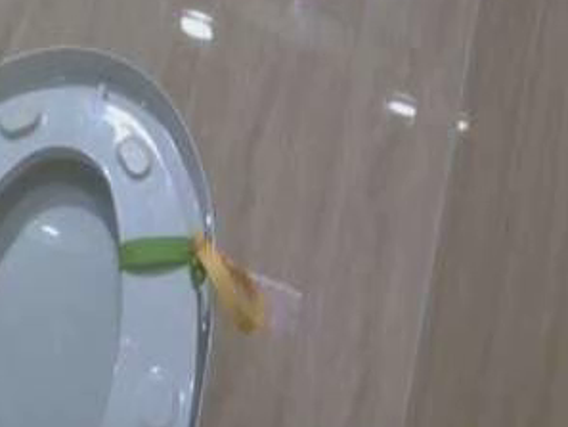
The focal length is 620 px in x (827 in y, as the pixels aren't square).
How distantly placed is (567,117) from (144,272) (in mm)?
452

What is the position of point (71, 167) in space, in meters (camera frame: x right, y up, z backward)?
(-0.233, 0.037, -0.678)

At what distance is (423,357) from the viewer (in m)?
0.939

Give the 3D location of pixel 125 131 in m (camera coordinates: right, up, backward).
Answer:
(-0.175, 0.067, -0.685)

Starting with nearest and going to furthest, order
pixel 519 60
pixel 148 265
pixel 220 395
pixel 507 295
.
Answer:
pixel 148 265
pixel 507 295
pixel 519 60
pixel 220 395

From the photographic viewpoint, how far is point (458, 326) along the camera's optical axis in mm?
824

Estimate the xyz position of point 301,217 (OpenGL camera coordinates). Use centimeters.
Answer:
(2.6, -0.5, -98.2)

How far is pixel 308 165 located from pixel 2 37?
1.635 feet

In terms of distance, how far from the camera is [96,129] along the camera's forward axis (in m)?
0.682

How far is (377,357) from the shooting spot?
38.19 inches

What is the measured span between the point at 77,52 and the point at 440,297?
0.560 meters

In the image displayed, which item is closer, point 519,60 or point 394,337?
point 519,60

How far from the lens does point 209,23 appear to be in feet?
3.256

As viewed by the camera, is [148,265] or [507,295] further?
[507,295]

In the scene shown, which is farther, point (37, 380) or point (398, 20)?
point (398, 20)

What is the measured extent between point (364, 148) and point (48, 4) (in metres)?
0.521

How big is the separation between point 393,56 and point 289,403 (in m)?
0.445

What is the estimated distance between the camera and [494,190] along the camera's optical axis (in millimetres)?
803

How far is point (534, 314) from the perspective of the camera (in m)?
0.628

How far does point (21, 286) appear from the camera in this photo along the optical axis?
660 mm

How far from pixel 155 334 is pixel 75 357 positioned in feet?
0.358

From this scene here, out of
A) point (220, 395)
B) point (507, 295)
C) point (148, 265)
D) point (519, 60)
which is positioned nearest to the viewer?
point (148, 265)

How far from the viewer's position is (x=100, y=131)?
681 mm
